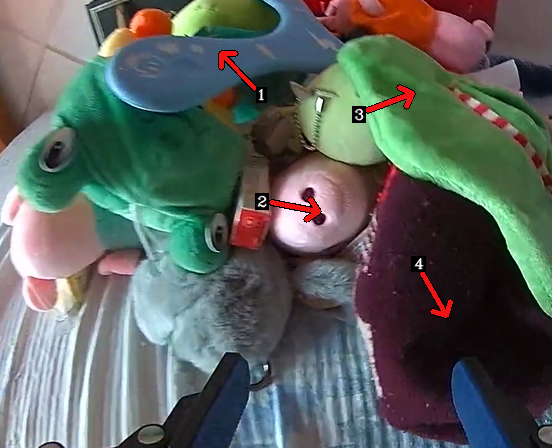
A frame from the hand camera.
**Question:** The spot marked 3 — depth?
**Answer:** roughly 0.146m

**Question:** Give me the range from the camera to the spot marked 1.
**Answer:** roughly 0.176m

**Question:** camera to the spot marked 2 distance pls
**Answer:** roughly 0.188m

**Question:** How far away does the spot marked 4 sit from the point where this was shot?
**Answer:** roughly 0.130m

